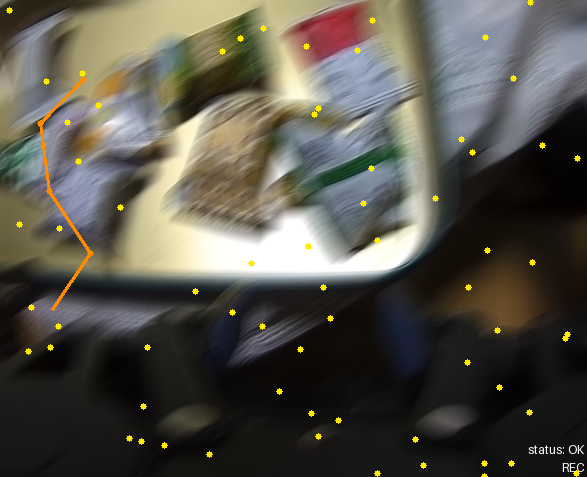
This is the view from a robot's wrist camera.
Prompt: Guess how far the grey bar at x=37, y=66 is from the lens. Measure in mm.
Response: 237mm

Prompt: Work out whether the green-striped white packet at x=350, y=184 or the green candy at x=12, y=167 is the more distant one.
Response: The green candy

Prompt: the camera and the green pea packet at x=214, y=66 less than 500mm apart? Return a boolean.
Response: True

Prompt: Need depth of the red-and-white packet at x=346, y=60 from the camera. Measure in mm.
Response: 225mm

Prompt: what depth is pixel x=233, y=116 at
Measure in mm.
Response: 218mm

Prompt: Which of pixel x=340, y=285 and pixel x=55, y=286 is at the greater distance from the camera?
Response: Pixel x=55, y=286

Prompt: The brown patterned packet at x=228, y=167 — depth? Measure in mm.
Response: 210mm

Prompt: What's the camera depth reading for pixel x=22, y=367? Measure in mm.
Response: 70mm

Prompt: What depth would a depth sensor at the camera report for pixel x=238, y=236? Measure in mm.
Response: 225mm

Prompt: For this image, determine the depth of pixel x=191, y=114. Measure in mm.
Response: 242mm

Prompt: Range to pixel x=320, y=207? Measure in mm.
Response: 200mm

